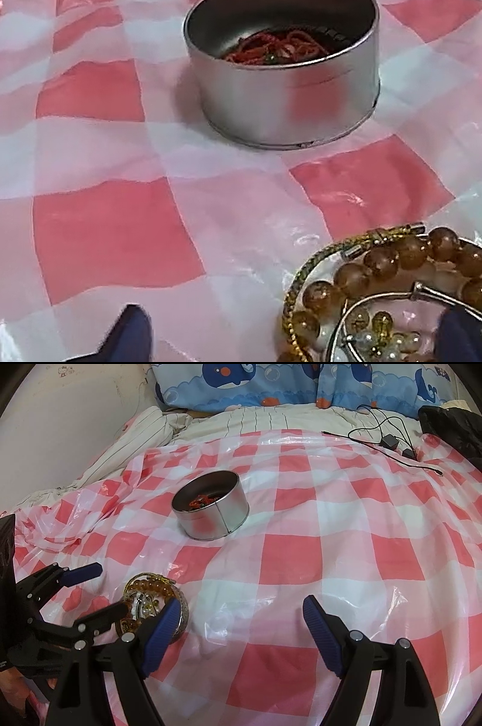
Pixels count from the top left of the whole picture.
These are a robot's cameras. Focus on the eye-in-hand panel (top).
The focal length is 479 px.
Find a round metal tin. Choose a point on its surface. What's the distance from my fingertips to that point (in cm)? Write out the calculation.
Where the fingertips would meet: pixel (290, 315), depth ~ 13.1 cm
Round metal tin: pixel (283, 69), depth ~ 19.7 cm
Forward = object depth - fingertip depth = 19.7 - 13.1 = 6.6 cm
Right of the fingertips ~ -0.3 cm
Down from the fingertips ~ -8.6 cm
Total distance = sqrt(forward**2 + right**2 + down**2) = sqrt(6.6**2 + (-0.3)**2 + (-8.6)**2) = 10.8 cm
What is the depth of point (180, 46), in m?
0.285
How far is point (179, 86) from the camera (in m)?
0.257
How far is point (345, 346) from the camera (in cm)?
14.8
